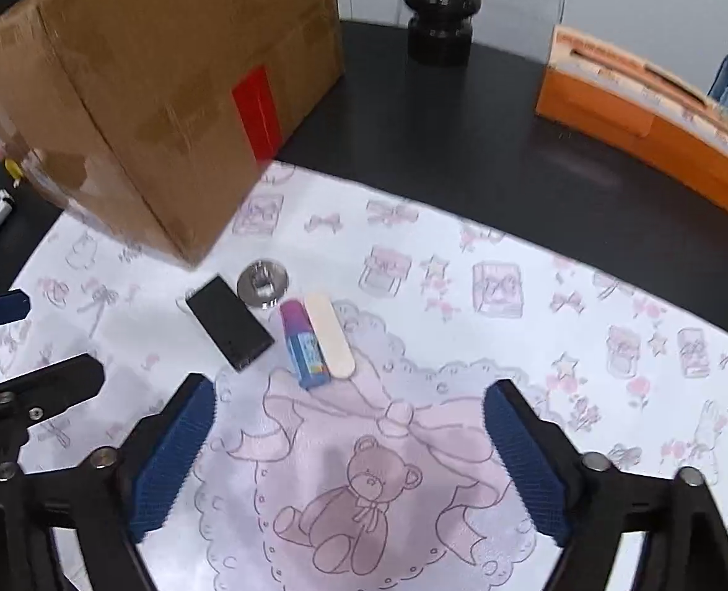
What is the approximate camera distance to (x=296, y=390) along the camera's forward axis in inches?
8.86

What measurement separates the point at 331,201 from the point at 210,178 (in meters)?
0.10

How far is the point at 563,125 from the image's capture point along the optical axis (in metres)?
0.33

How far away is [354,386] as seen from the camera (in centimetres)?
22.5

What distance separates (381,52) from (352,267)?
0.32m

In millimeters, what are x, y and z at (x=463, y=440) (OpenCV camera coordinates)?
(58, 85, 208)

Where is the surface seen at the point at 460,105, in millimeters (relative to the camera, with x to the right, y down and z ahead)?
(101, -192, 347)

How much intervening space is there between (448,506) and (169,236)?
0.24m

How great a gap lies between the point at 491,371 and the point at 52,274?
1.253 feet

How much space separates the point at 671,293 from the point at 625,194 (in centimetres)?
10.6

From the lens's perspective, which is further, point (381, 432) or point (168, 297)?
point (168, 297)

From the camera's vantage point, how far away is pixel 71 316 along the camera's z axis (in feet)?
0.83

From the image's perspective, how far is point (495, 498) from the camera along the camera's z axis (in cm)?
19.0

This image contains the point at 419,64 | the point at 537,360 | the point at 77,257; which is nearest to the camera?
the point at 537,360

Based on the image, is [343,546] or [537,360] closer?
[343,546]

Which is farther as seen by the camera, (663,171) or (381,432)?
(663,171)

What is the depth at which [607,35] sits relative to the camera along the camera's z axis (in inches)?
30.67

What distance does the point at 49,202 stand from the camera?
0.32m

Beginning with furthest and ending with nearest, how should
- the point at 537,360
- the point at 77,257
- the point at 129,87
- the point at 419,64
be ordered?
the point at 419,64 → the point at 77,257 → the point at 537,360 → the point at 129,87

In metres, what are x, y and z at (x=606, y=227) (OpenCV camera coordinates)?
(0.206, -0.055, 0.273)

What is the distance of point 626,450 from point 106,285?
40.7 centimetres

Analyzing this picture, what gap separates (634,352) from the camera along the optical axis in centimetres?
22.3

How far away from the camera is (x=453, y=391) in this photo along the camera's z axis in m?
0.22
